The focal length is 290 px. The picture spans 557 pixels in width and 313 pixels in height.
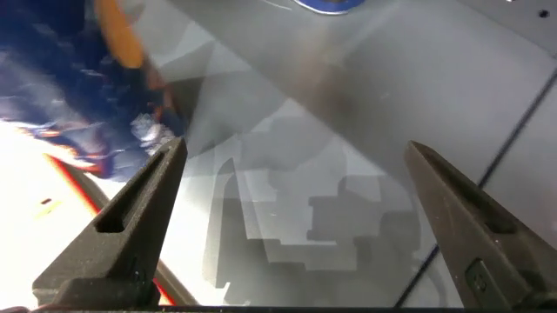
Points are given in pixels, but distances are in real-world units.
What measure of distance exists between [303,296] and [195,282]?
0.059 metres

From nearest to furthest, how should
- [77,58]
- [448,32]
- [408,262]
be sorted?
[77,58]
[408,262]
[448,32]

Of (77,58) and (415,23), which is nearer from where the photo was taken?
(77,58)

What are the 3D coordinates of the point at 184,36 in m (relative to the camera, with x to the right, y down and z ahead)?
(-0.074, -0.095, 0.225)

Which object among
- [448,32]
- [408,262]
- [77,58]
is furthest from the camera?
[448,32]

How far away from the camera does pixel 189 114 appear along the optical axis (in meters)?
0.195

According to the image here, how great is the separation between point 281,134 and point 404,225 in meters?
0.095

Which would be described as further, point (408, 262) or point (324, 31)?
point (324, 31)

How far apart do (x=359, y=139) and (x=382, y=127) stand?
2.0cm

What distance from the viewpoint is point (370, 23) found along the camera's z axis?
228mm

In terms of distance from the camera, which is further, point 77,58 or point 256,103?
point 256,103

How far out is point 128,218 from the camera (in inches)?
3.10

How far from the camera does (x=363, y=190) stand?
178 millimetres

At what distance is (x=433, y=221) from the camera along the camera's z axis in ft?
0.320

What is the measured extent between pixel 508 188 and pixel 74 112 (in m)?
0.240

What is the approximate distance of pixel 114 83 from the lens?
0.103 meters

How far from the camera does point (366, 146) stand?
0.622 ft

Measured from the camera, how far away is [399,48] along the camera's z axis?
218 mm

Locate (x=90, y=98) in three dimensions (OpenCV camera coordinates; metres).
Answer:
(-0.067, -0.021, 0.102)

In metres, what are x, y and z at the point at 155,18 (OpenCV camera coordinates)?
(-0.101, -0.114, 0.234)

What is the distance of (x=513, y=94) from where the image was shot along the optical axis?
0.679ft

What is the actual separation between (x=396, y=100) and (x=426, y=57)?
0.154 ft

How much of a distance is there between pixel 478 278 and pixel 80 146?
0.152 metres
